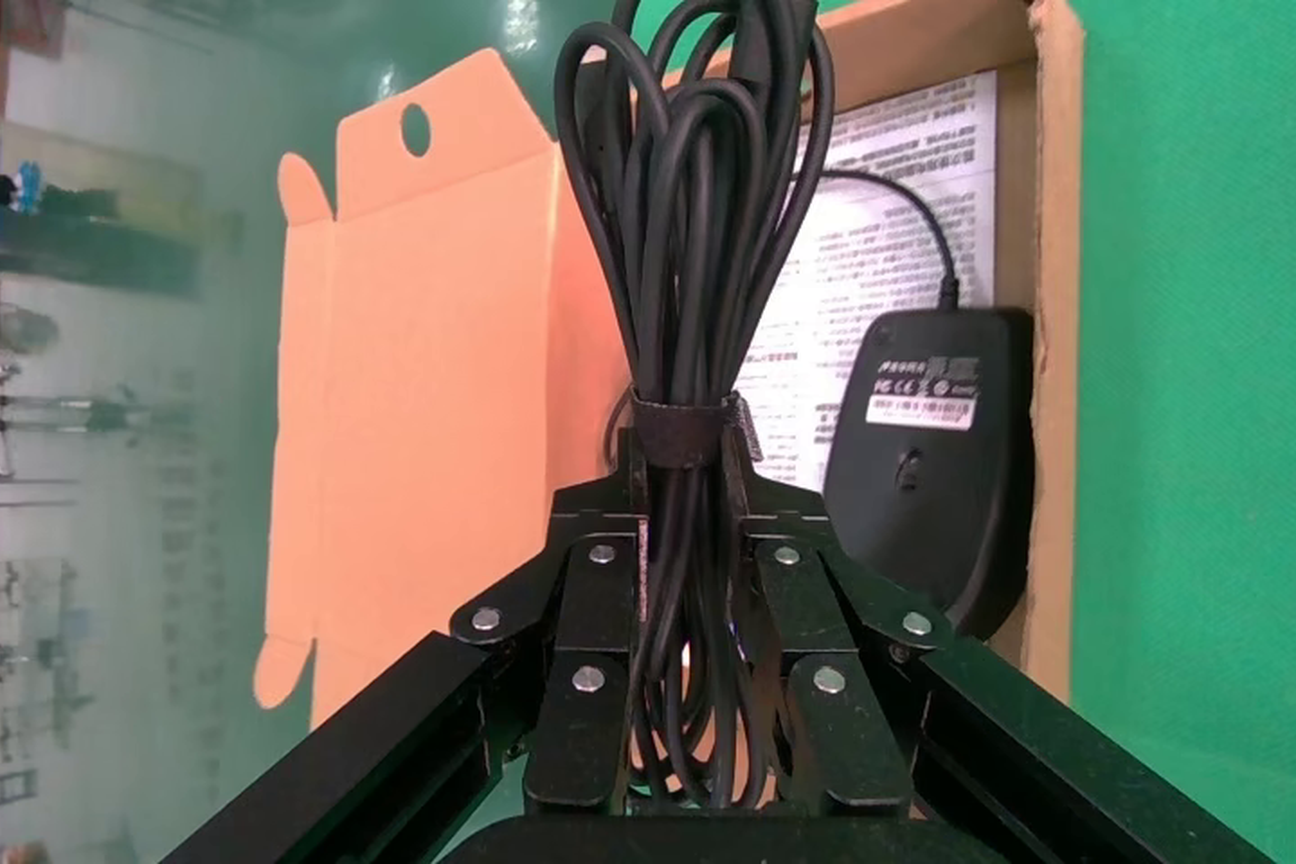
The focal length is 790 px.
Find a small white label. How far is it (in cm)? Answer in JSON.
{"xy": [931, 413], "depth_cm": 22.4}
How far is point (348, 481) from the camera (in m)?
0.394
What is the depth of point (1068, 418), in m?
0.209
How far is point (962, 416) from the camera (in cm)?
21.7
